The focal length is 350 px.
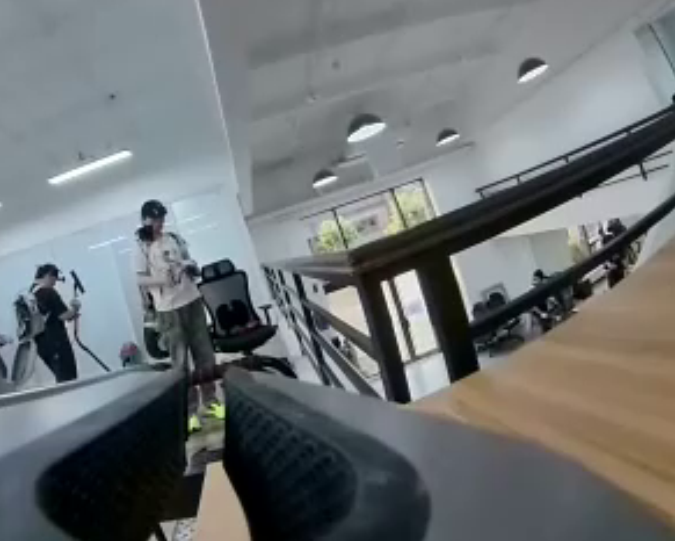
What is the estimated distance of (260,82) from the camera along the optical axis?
462.6cm

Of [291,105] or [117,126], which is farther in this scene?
[291,105]

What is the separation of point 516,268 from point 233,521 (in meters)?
9.307

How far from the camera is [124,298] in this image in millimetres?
4446

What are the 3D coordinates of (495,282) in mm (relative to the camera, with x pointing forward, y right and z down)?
(8533, 3662, 330)

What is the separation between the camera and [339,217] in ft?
23.569

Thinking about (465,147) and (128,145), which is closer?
(128,145)

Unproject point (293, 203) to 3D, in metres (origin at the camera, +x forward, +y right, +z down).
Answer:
(6.775, -0.820, -1.292)

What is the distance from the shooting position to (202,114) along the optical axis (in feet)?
15.998

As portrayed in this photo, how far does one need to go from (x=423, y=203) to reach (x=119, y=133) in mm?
6126

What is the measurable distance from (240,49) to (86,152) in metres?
4.520

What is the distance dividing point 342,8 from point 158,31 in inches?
90.46

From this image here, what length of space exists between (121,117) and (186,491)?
4977 millimetres

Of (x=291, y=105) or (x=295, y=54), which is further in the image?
(x=291, y=105)

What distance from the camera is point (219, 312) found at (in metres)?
3.392

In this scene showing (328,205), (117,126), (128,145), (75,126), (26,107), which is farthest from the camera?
(328,205)

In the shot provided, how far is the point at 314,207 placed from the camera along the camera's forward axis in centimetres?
705.9

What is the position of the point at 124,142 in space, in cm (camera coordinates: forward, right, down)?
(464.6, -335.7, -202.7)

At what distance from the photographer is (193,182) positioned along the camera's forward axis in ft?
15.881

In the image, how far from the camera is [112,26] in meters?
2.375

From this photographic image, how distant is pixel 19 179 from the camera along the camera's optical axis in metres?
3.906

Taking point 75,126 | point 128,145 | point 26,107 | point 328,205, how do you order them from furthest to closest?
point 328,205
point 128,145
point 75,126
point 26,107

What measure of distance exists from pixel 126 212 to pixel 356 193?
4.534 meters
